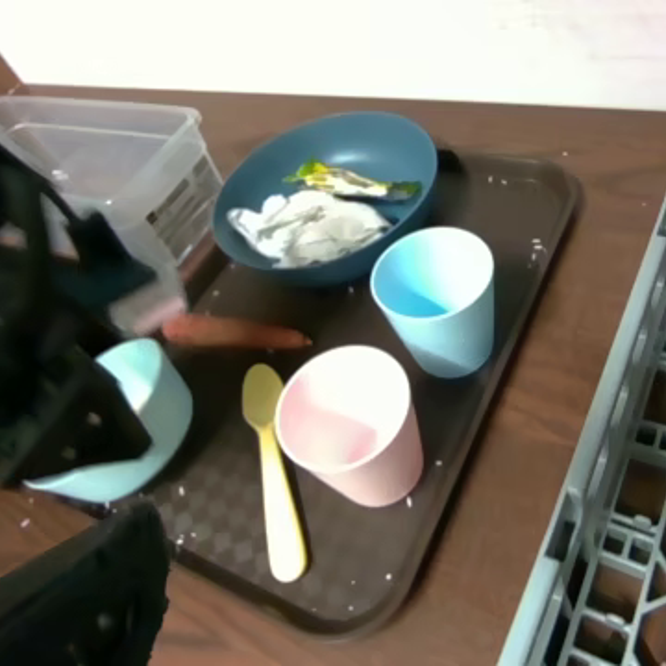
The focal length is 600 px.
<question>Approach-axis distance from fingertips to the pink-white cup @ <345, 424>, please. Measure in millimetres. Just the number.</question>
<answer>239</answer>
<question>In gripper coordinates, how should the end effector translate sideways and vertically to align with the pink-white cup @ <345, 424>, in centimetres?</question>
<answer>5.0 left; 13.5 down</answer>
